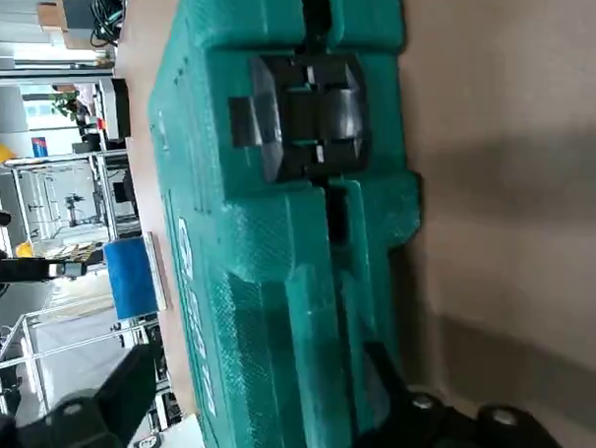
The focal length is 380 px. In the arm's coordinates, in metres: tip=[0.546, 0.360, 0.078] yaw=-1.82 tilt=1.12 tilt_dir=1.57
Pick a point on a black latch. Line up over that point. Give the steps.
Black latch: at (306, 113)
Going straight down, the gripper lands at: (273, 342)
Gap right in the picture ≈ -0.006 m (measured in the arm's xy plane; from this camera angle, the point appears right of the landing spot)
Gap up in the picture ≈ 0.091 m
Picture right, in the arm's axes = (cos(yaw), sin(yaw)) = (cos(-1.82), sin(-1.82)) = (-0.247, -0.969)
Picture up, in the arm's axes = (-sin(yaw), cos(yaw)) = (0.969, -0.247)
Move = gap right × picture right + gap up × picture up = -0.006 × (-0.247, -0.969) + 0.091 × (0.969, -0.247) = (0.090, -0.017) m
Goal = tip + move = (0.546, 0.360) + (0.090, -0.017) = (0.636, 0.343) m
Distance to move = √(0.090² + (-0.017)²) = 0.092 m
Lined up to begin with (within 0.02 m)? 0.092 ≥ 0.02, so no
